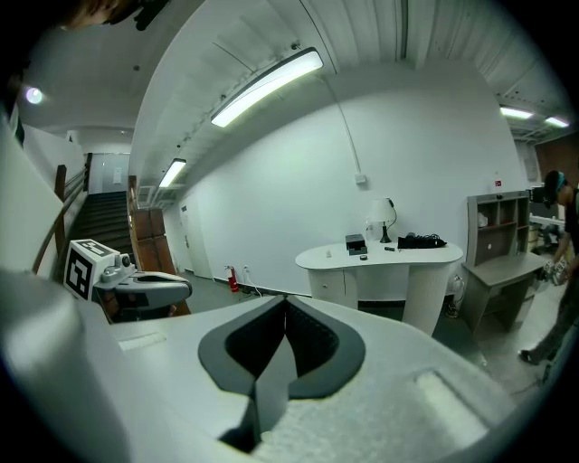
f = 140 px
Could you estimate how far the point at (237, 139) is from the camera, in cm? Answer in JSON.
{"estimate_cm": 178.9}

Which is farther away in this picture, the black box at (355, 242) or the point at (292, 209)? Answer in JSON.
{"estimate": "point at (292, 209)"}

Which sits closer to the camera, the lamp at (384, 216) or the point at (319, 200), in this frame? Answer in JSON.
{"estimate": "lamp at (384, 216)"}

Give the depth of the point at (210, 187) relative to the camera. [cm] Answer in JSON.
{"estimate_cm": 229.9}

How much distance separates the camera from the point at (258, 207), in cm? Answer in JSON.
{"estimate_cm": 177.6}

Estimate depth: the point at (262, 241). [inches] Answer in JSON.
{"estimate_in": 72.4}

